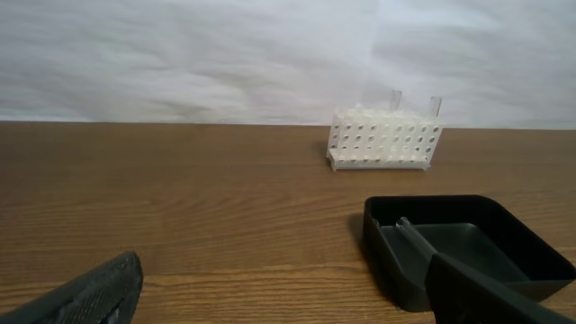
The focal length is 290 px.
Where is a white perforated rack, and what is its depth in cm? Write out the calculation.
Pixel: (381, 139)
Endpoints: (330, 131), (441, 130)
Size in the image = sqrt((441 - 330)**2 + (131 - 130)**2) = 111 px
Actual size ~ 18.8 cm
Depth = focal length * actual size / size in the image = 290 * 18.8 / 111 = 49.1 cm
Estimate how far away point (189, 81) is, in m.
0.577
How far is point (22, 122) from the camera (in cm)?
55.7
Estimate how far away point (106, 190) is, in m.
0.401
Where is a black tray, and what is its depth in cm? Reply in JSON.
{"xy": [466, 225], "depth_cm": 39.0}
